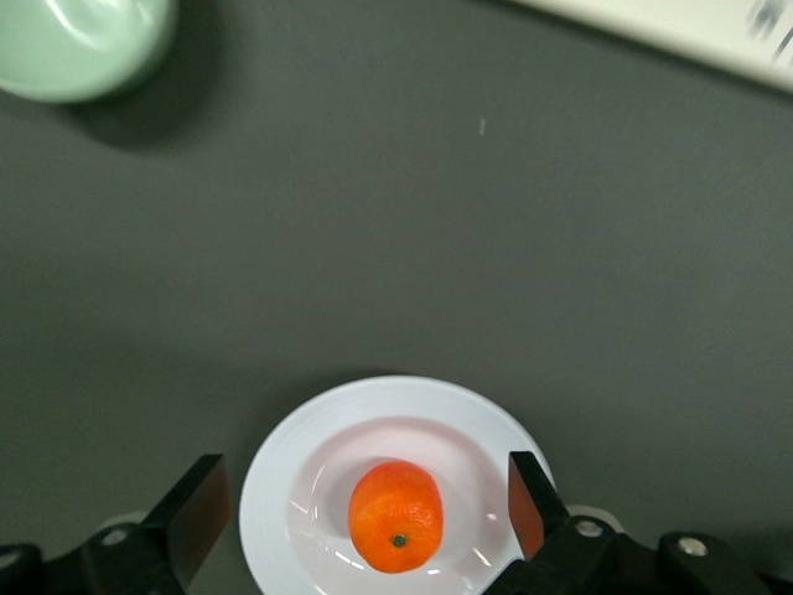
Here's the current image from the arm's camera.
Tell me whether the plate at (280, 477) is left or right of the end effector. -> left
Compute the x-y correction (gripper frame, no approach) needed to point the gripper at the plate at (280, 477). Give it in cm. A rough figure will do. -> left by 7cm, then down by 7cm
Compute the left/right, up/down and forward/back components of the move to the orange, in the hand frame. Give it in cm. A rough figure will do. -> right by 1cm, then down by 9cm, then forward by 14cm
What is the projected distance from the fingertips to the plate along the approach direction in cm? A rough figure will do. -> about 16cm
